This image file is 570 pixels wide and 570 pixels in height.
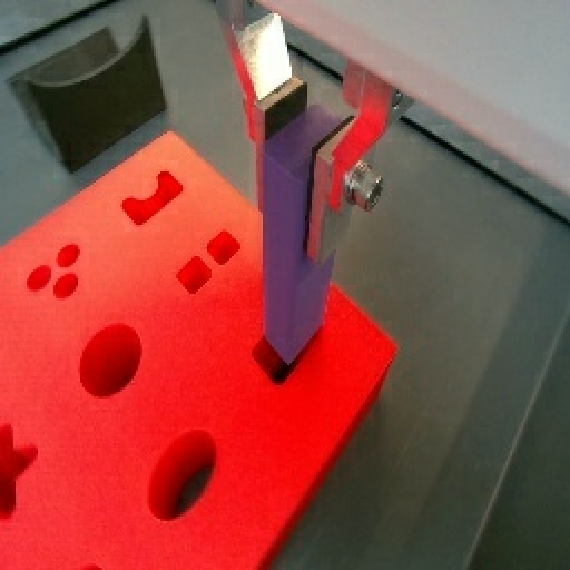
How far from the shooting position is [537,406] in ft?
0.767

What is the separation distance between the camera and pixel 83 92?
32.2 cm

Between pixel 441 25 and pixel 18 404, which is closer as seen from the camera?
pixel 441 25

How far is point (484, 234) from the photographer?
1.009 feet

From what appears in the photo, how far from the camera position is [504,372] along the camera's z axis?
0.249 m

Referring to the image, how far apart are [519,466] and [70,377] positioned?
0.891 feet

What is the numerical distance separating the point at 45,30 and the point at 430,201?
20.63 inches

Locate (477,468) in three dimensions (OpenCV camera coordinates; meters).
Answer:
(0.127, 0.087, 0.220)

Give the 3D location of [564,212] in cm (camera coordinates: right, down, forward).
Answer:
(25.9, -5.1, 31.3)

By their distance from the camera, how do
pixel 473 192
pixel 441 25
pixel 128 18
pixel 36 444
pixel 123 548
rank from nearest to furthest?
pixel 441 25 < pixel 123 548 < pixel 36 444 < pixel 473 192 < pixel 128 18

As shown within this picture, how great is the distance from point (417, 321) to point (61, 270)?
0.838 feet

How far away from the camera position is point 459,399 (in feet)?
0.789

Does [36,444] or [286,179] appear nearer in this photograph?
[286,179]

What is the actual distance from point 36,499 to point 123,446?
0.042 m

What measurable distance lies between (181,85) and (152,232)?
9.12 inches

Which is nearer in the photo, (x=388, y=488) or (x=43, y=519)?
(x=43, y=519)

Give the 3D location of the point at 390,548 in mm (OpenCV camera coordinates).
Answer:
(65, 114, 200)

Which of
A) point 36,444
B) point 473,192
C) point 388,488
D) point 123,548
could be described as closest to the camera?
point 123,548

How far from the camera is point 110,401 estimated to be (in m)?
0.188

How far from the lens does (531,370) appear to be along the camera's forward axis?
25.0cm

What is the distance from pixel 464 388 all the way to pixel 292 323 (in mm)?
150

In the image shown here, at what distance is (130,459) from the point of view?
0.175 m

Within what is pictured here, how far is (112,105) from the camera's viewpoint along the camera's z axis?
347 mm
